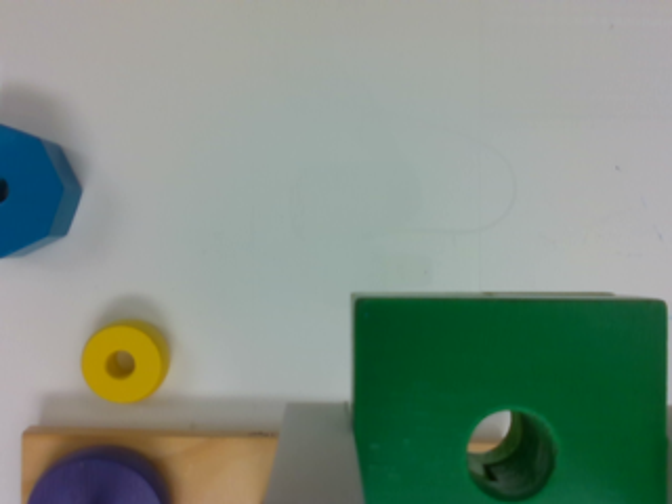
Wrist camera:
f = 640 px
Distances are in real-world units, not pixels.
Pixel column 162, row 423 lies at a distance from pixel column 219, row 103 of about 0.192 meters.
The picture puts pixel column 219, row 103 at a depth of 0.379 meters.
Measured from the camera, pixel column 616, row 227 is 0.389 meters away.
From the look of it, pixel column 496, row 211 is 0.386 meters from the camera.
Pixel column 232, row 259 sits 0.383 meters from the camera.
